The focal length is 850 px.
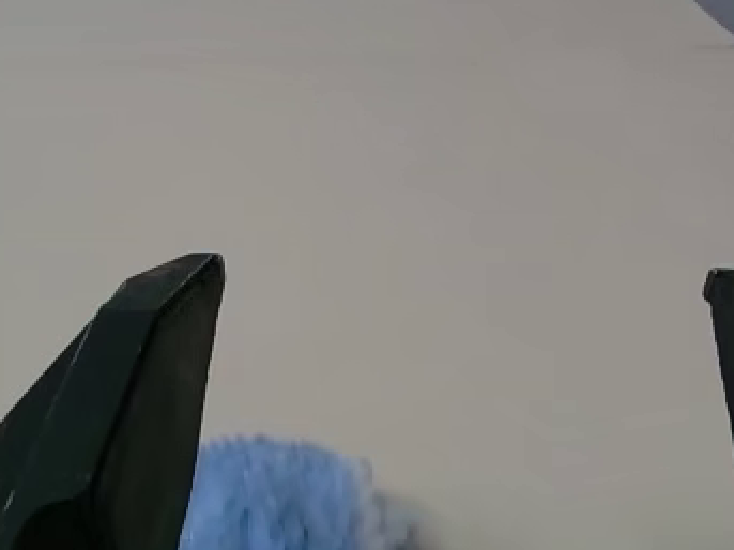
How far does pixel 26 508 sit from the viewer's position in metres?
0.07

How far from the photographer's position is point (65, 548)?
7.8 centimetres

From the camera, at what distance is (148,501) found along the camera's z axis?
0.09 metres

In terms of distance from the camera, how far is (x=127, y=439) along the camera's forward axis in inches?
3.34

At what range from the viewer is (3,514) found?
0.07 meters

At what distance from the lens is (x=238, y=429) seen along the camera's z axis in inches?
9.67

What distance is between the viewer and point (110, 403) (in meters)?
0.09

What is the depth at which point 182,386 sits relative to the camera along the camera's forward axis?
4.13 inches
